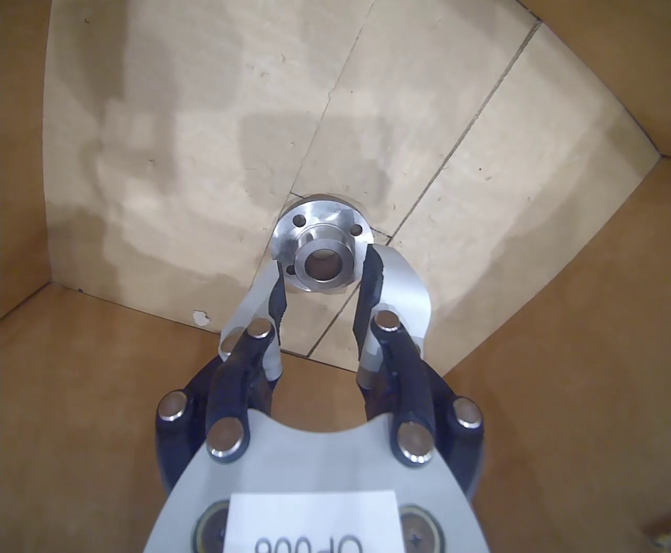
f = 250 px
Which is at a greater distance from the camera, the spot at pixel x=480, y=114 or the spot at pixel x=507, y=350?
=> The spot at pixel x=507, y=350.
Which is at a greater distance from the camera, the spot at pixel x=313, y=379 or the spot at pixel x=188, y=204?
=> The spot at pixel x=313, y=379.
Which is at a greater distance from the camera, the spot at pixel x=96, y=124 or the spot at pixel x=181, y=295?
=> The spot at pixel x=181, y=295.
how far apart the spot at pixel x=507, y=350 and the spot at pixel x=96, y=124
(in centimeters)
=> 26.2 cm.
Distance of the spot at pixel x=512, y=153 relative to the spot at pixel x=480, y=114? (in centimeters)
=> 2.6 cm.
What's the camera depth reading for the spot at pixel x=512, y=153? (in centimeters)
=> 11.5 cm.
How far are the spot at pixel x=181, y=295 and the spot at pixel x=313, y=379 from each other? (in centimeters)
=> 10.4 cm.
